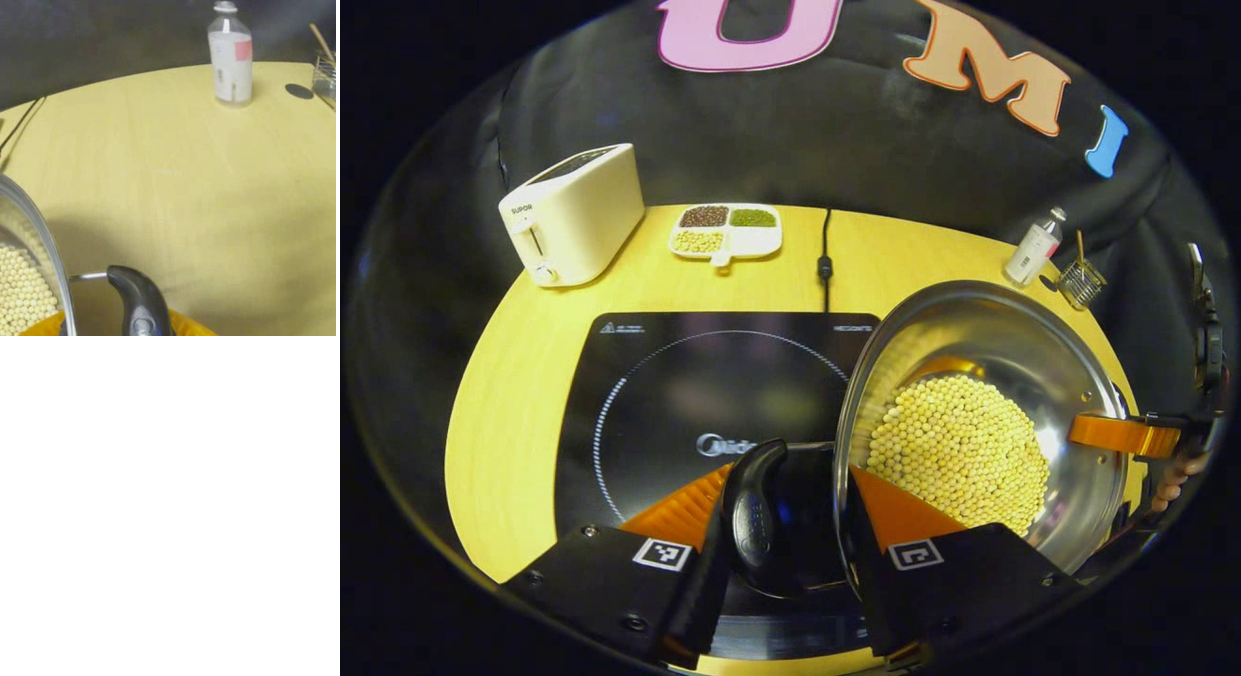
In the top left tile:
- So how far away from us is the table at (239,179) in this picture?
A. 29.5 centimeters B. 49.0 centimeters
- A
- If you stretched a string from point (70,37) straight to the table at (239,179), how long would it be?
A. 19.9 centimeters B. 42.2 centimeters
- B
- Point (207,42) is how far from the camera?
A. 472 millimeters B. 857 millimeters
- A
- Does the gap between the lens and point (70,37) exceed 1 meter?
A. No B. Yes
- A
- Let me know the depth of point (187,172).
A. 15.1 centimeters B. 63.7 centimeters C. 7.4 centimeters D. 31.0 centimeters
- D
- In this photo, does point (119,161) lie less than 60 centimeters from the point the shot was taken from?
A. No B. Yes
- B
